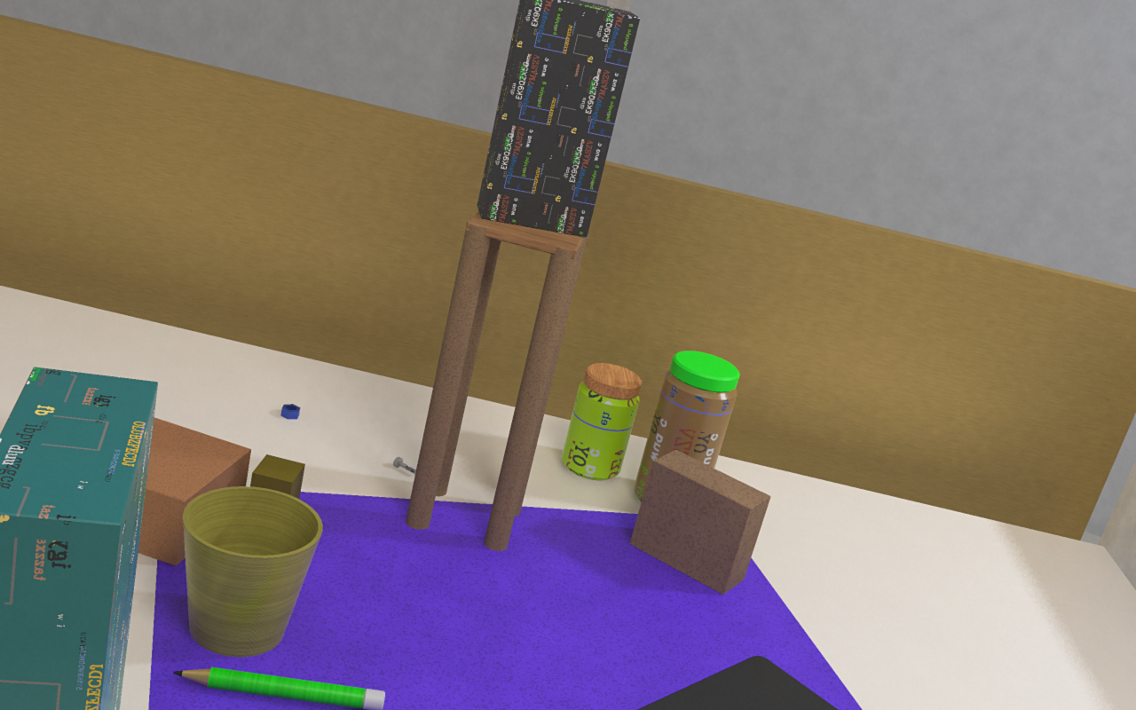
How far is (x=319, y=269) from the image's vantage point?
134.8 centimetres

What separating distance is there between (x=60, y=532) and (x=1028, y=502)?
115.6 centimetres

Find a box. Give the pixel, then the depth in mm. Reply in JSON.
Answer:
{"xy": [699, 521], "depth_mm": 1025}

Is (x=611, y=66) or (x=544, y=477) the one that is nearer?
(x=611, y=66)

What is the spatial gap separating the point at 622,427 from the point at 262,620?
0.452 m

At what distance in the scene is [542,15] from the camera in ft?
2.901

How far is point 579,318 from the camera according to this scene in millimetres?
1349

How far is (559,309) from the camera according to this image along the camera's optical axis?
0.934m

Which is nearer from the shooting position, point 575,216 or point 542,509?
point 575,216

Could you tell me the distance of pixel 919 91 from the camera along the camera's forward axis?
129.54 inches

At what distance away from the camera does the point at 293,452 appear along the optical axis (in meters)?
1.087

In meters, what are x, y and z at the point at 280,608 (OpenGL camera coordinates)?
(-0.191, -0.168, -0.800)

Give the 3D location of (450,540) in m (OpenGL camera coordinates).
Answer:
(-0.098, -0.155, -1.007)

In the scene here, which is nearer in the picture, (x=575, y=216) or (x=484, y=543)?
(x=575, y=216)

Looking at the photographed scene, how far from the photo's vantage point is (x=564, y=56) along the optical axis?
0.898 metres

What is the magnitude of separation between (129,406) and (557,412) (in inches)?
31.34

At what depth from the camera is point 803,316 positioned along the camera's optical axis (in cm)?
133.3

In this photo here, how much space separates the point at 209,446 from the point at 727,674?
1.428ft
